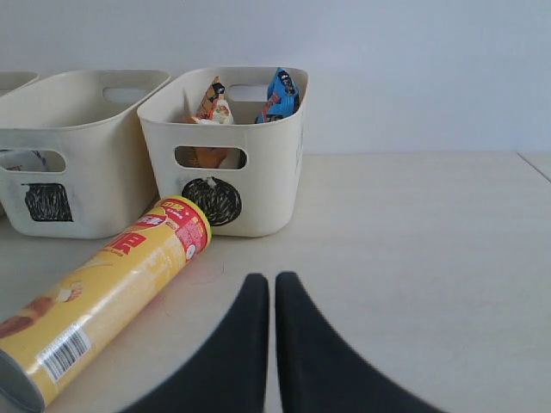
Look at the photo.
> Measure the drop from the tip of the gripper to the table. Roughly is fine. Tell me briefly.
I'd estimate 0.20 m.
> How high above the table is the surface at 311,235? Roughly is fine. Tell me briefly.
It's 0.00 m up.
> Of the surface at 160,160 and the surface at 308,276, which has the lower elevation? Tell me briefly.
The surface at 308,276 is lower.
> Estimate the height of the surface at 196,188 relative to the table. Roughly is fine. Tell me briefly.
Its height is 0.07 m.
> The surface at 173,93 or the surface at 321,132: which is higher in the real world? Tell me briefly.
The surface at 173,93 is higher.
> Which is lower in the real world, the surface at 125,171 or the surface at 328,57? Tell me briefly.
The surface at 125,171 is lower.
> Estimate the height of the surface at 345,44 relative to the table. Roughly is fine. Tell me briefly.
Its height is 0.18 m.
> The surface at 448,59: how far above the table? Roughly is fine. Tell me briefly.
Its height is 0.15 m.
